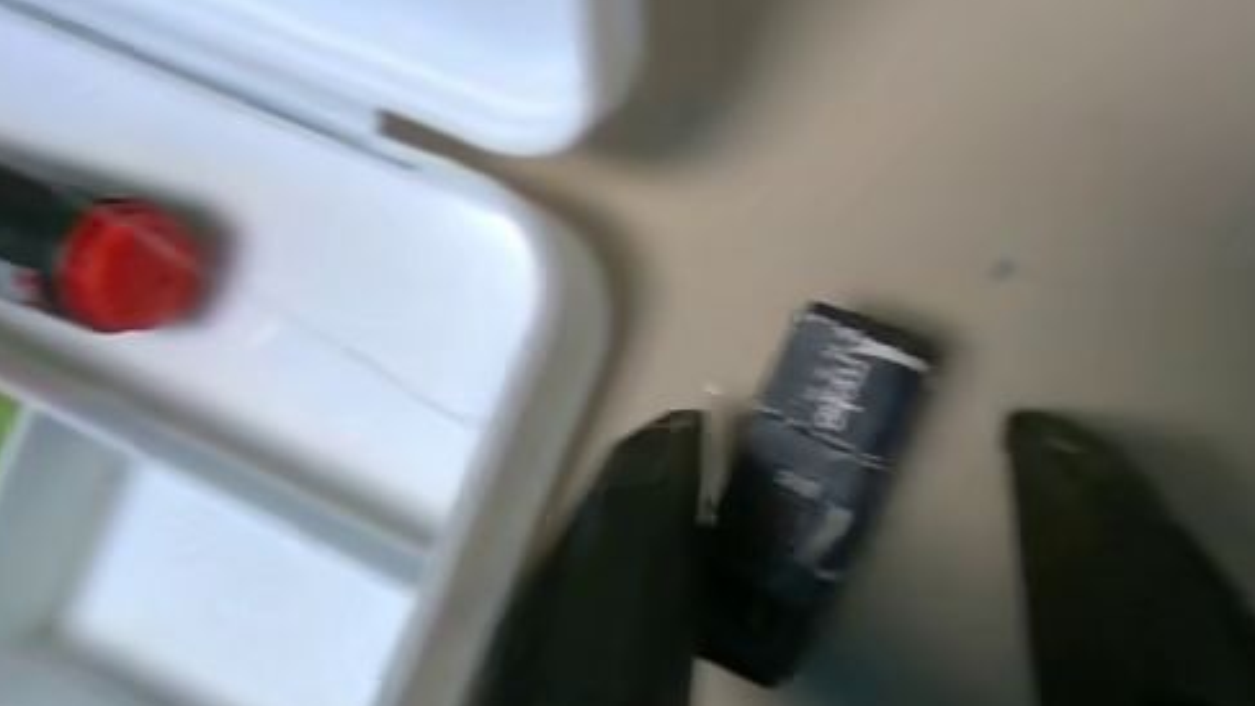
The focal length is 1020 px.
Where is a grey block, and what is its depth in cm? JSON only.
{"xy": [820, 467], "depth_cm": 11.3}
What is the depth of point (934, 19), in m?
0.127
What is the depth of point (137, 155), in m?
0.145
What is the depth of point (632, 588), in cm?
9.2
